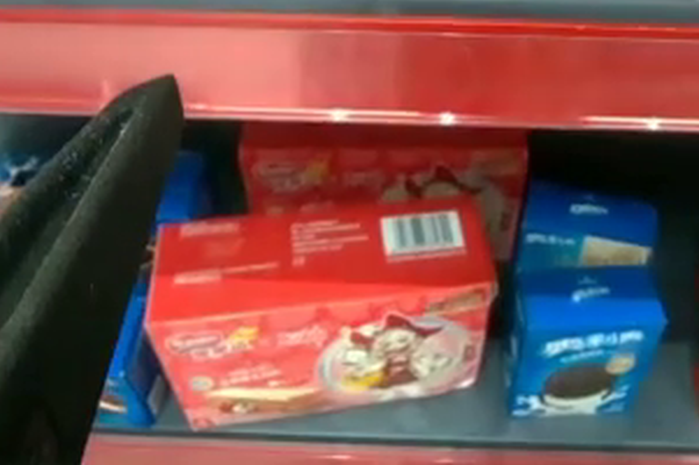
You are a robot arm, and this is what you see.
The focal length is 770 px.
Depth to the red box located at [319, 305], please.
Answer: Roughly 493 millimetres
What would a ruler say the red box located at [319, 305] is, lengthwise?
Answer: Roughly 223 millimetres
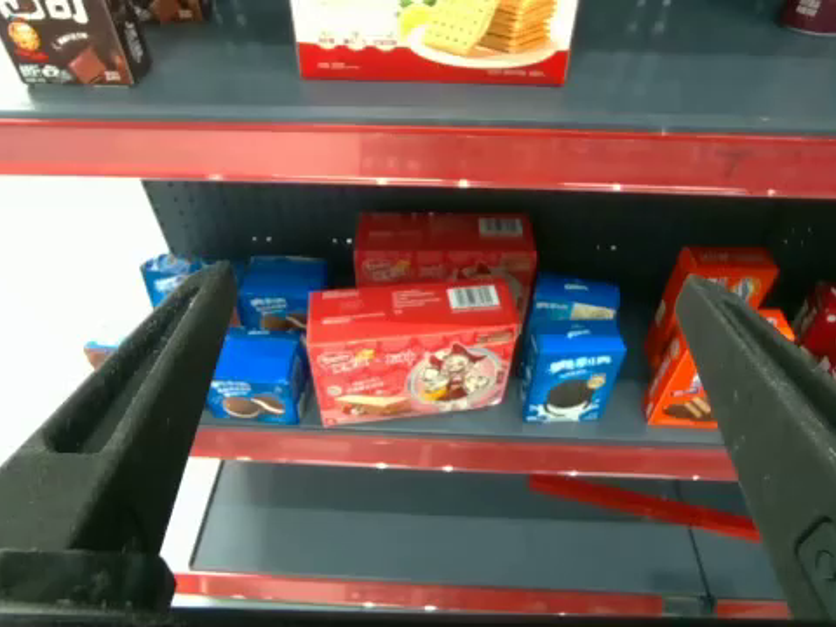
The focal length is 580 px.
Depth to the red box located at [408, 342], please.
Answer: Roughly 612 millimetres
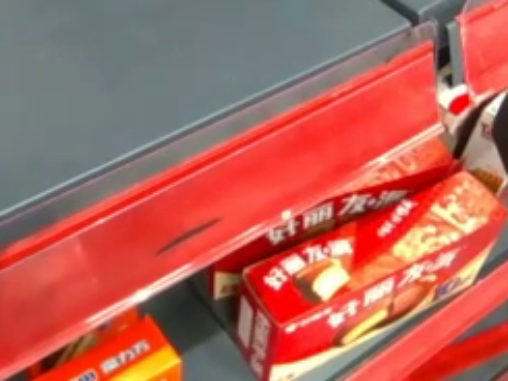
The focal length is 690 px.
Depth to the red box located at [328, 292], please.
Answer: Roughly 531 millimetres
